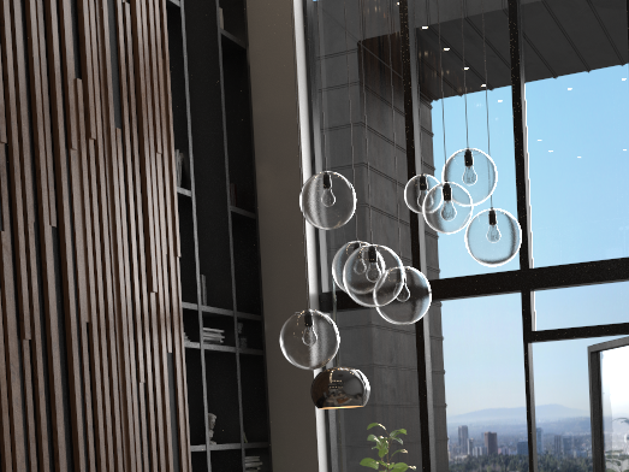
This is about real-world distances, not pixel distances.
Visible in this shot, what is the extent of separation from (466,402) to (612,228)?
168cm

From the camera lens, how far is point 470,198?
403 centimetres

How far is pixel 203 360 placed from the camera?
7750mm

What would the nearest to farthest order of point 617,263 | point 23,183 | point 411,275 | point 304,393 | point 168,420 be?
point 411,275
point 23,183
point 168,420
point 617,263
point 304,393

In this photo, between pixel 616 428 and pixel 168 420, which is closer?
pixel 168 420

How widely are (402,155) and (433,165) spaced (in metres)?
0.28

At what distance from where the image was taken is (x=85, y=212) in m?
6.50

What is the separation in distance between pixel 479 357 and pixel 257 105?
2725mm

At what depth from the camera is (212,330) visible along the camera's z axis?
804cm

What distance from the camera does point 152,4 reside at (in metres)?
7.52

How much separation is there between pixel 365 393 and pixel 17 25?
2770mm

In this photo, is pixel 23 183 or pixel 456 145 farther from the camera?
pixel 456 145

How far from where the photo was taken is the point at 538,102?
324 inches

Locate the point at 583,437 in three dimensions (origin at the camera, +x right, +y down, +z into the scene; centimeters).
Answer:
(646, 472, 2467)

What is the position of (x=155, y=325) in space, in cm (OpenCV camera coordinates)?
(-104, 58, 697)

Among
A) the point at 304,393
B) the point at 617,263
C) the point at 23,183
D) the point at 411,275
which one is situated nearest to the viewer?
the point at 411,275

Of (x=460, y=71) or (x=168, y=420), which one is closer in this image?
(x=168, y=420)

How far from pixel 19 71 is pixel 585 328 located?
13.7 feet

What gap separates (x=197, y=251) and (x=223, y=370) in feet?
3.19

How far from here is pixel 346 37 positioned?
9.01 metres

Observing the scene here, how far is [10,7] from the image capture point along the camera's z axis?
6246mm

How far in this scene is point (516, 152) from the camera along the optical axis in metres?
8.13

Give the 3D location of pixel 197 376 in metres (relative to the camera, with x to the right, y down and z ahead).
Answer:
(-0.86, 1.01, 7.72)
